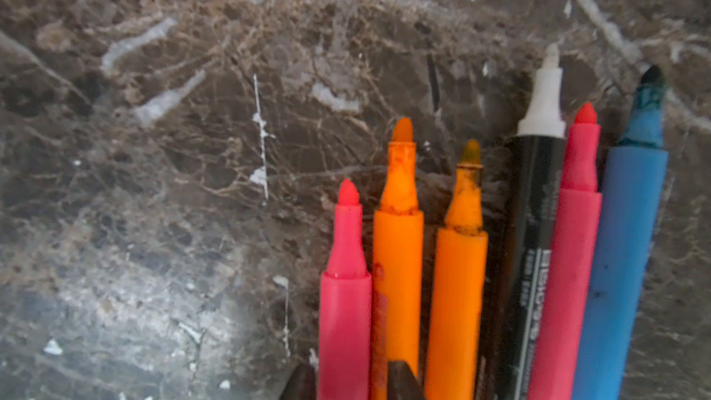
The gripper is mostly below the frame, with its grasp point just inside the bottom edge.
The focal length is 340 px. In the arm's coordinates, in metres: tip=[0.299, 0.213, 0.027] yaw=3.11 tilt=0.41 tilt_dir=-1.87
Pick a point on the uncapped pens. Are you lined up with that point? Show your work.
Uncapped pens: at (521, 282)
Where the gripper would land: (352, 382)
Offset right in the image ≈ 0.052 m
Offset up in the image ≈ 0.025 m
Image right, in the arm's axes = (cos(yaw), sin(yaw)) = (cos(3.11), sin(3.11)) = (-1.000, 0.032)
Image up, in the arm's axes = (-sin(yaw), cos(yaw)) = (-0.032, -1.000)
Move = offset right * image right + offset up * image up = 0.052 * (-1.000, 0.032) + 0.025 * (-0.032, -1.000) = (-0.053, -0.023) m
New position = tip + move = (0.299, 0.213) + (-0.053, -0.023) = (0.246, 0.190) m
Length of the move = sqrt((-0.053)^2 + (-0.023)^2) = 0.058 m
Lined up (within 0.02 m)? 0.058 >= 0.02, so no
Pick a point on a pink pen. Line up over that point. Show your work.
Pink pen: at (342, 308)
Where the gripper would land: (352, 382)
Offset right in the image ≈ -0.003 m
Offset up in the image ≈ 0.020 m
Image right, in the arm's axes = (cos(yaw), sin(yaw)) = (cos(3.11), sin(3.11)) = (-1.000, 0.032)
Image up, in the arm's axes = (-sin(yaw), cos(yaw)) = (-0.032, -1.000)
Move = offset right * image right + offset up * image up = -0.003 * (-1.000, 0.032) + 0.020 * (-0.032, -1.000) = (0.002, -0.020) m
New position = tip + move = (0.299, 0.213) + (0.002, -0.020) = (0.301, 0.193) m
Length of the move = sqrt(0.002^2 + (-0.020)^2) = 0.02010 m
Lined up before the move (within 0.02 m)? 0.02010 >= 0.02, so no
